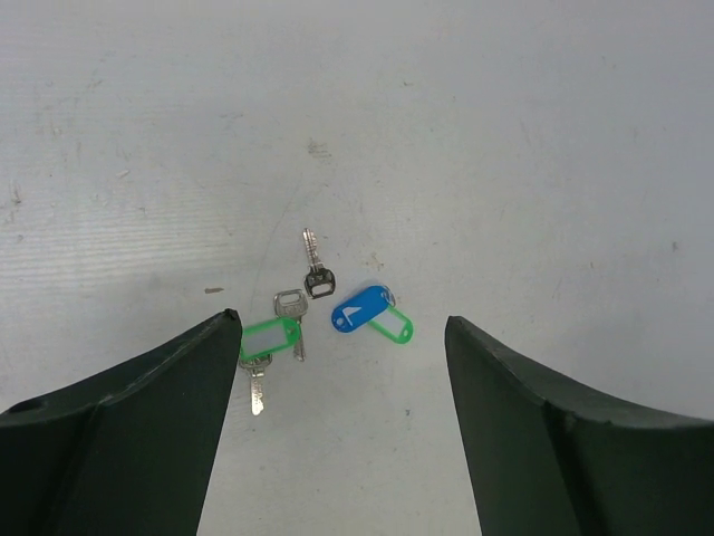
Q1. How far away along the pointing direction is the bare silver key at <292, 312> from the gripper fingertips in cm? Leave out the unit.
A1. 10.0

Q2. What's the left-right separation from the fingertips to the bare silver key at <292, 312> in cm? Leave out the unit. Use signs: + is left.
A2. +4.2

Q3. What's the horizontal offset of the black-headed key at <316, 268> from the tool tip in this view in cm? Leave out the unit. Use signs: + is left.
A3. +2.6

